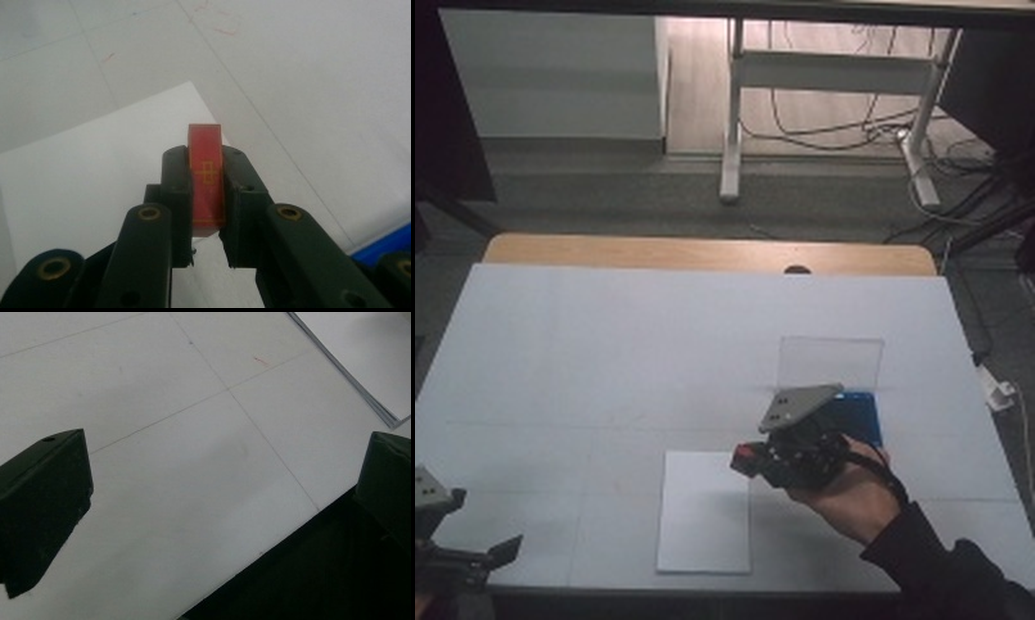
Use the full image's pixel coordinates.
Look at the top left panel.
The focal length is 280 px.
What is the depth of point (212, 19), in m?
0.249
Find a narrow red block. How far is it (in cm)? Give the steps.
Position in the image: (207, 172)
Endpoints: (203, 125), (210, 236)
Apparent span = sqrt((210 - 203)^2 + (236 - 125)^2) = 111 px
Actual span ≈ 3.7 cm
Distance from the camera = focal length * actual span / apparent span = 280 * 3.7 / 111 = 9.3 cm
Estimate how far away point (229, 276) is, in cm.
15.7
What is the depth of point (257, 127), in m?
0.199
